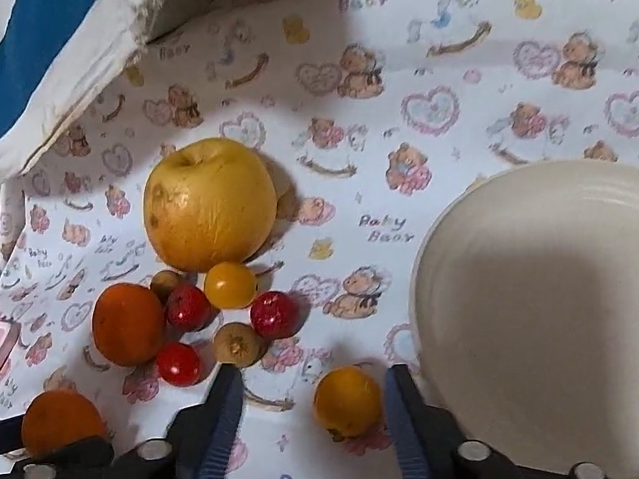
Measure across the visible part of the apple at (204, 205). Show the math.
Real size ≈ 8.3 cm
Endpoints: (144, 222), (273, 186)
Size in the image = √((273 - 144)² + (222 - 186)²) = 134 px
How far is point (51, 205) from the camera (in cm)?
36.9
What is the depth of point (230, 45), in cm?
22.0
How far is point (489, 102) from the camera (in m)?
0.207
